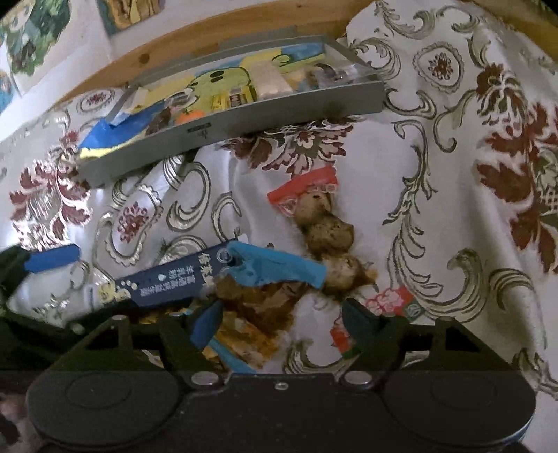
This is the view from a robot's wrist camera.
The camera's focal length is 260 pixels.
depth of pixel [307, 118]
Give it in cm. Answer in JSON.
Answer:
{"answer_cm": 23.1}
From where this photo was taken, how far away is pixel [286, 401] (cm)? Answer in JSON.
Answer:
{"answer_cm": 4.9}
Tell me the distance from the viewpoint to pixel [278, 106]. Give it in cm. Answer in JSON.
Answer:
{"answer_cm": 21.7}
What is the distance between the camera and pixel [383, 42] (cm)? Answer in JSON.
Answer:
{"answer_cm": 24.3}
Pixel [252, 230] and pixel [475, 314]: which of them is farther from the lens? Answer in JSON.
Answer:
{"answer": "pixel [252, 230]"}
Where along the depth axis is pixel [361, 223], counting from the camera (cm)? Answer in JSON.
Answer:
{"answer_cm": 19.7}
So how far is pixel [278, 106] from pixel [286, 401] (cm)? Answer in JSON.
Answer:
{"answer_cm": 23.1}
